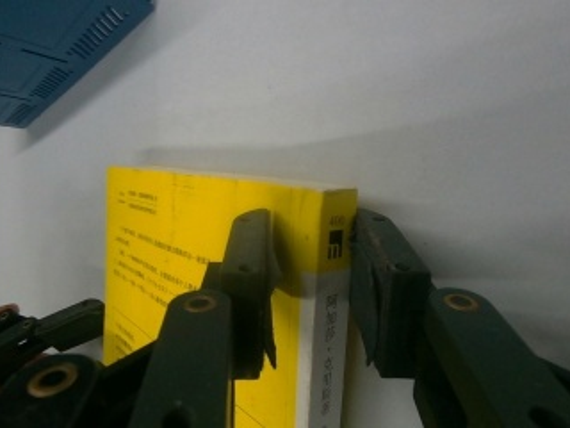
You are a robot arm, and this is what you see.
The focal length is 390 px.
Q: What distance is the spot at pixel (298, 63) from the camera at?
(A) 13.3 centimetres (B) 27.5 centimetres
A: (A)
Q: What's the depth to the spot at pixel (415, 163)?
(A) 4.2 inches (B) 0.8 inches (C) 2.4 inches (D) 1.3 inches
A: (A)
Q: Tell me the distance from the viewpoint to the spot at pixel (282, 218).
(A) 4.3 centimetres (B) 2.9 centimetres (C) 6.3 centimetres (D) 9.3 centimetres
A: (D)
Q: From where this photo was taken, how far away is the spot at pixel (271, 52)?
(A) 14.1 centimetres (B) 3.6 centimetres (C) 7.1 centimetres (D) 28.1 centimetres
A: (A)
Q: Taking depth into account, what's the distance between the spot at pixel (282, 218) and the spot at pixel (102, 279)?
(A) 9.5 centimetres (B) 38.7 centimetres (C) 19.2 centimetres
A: (C)
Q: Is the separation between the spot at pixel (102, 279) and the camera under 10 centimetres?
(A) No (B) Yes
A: (A)
